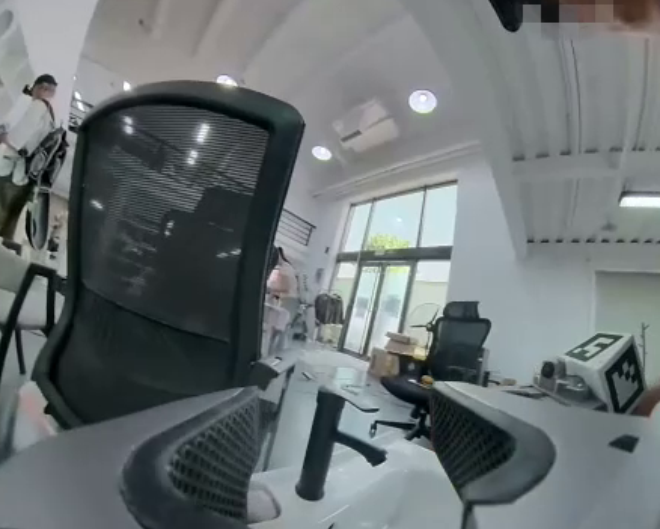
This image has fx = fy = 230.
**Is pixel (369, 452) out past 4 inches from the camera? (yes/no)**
yes

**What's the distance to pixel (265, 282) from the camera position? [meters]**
roughly 0.292 meters

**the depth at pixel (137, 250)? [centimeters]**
roughly 28.6 centimeters

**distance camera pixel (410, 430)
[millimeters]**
roughly 1212 millimeters

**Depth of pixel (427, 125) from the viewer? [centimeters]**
roughly 403.2 centimeters

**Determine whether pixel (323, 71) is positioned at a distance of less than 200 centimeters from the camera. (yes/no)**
no

